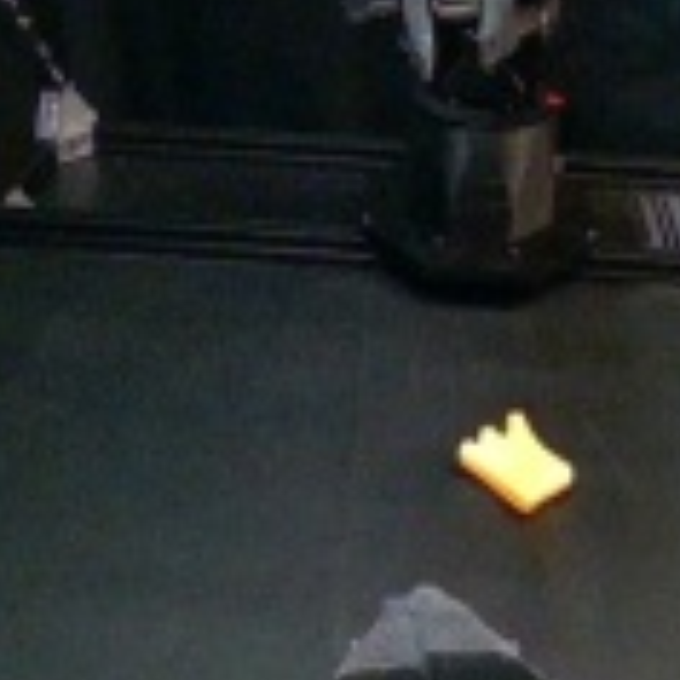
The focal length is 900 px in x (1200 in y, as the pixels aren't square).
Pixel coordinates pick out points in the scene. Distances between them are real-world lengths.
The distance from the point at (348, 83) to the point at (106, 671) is 67cm.
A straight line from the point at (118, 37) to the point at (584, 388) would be 64cm long.
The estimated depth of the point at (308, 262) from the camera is 81cm.
